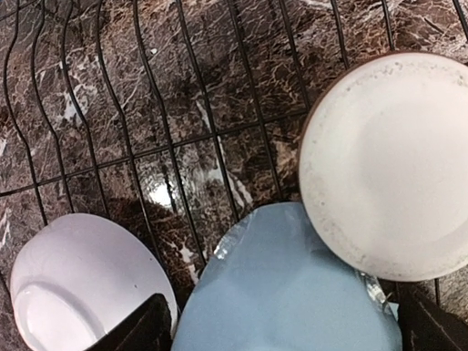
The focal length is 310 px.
Depth aside, aligning with the plate at (410, 171) needs a move of 3.2 cm to the right and 5.0 cm up.
To center on the dish rack at (135, 79), the arm must translate left.
The gripper is lined up with the light blue mug at (274, 298) once it moves 0.3 cm to the left and 2.1 cm up.
The axial distance from the jaws to the dish rack at (135, 79) is 12.5 cm.
To line the gripper up with the dish rack at (135, 79) in its own frame, it must move 5.0 cm up.
